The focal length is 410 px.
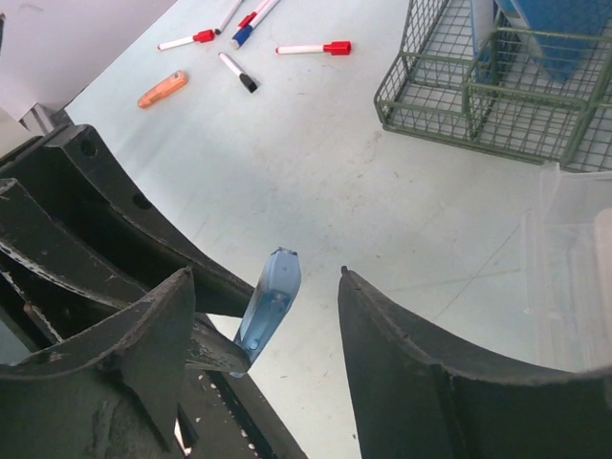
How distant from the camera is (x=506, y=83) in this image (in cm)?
42.9

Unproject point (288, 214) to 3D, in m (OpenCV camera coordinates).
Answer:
(-0.021, -0.016, 0.452)

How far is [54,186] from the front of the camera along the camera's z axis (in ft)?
0.53

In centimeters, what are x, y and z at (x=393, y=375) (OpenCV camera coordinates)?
(1.8, 3.0, 8.6)

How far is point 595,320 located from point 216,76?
0.52 metres

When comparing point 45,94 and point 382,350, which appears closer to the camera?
point 382,350

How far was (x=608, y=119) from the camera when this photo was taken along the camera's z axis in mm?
385

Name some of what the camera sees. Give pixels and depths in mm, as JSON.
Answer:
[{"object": "case", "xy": [271, 296], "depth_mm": 149}]

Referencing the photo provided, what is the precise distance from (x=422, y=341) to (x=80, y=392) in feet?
0.21

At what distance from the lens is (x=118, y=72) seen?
678mm

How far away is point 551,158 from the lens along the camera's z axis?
0.39 m

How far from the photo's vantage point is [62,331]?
0.16 meters

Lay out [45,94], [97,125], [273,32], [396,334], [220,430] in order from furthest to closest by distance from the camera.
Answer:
[45,94]
[97,125]
[273,32]
[220,430]
[396,334]

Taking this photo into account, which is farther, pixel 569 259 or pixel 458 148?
pixel 458 148

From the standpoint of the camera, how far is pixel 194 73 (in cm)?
60.6

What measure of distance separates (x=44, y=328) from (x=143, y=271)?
0.154ft

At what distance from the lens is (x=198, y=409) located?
0.39 meters

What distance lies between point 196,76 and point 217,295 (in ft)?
1.67
